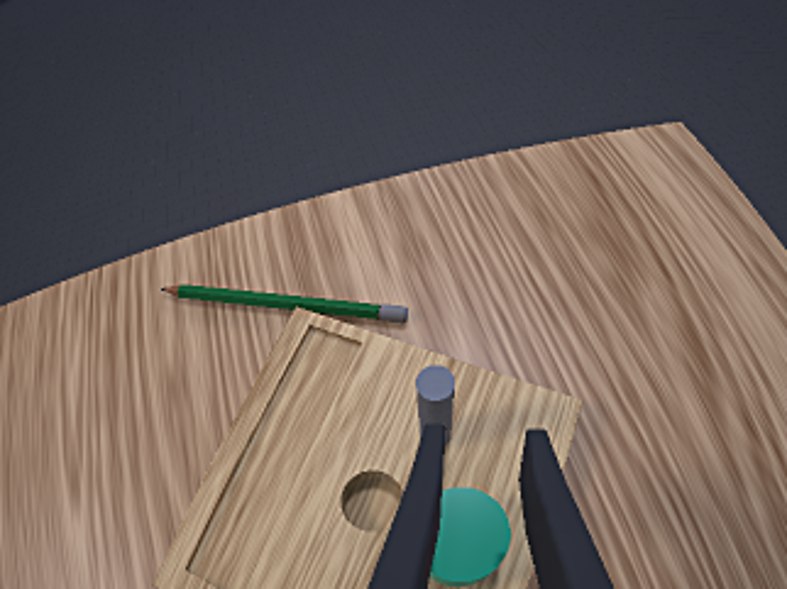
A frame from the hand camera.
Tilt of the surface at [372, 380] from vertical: 90°
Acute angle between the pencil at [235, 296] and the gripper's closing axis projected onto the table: 4°
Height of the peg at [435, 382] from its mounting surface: 5 cm
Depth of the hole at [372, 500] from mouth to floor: 1 cm
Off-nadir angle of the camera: 34°
